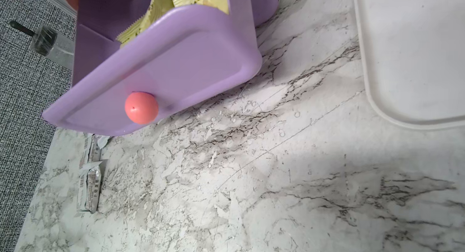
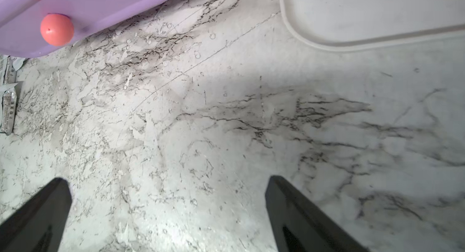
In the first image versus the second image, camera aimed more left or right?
Left.
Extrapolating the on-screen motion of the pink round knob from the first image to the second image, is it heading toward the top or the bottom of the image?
The top.
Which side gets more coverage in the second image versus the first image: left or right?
Right.
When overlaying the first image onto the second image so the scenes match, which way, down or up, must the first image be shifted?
Up.
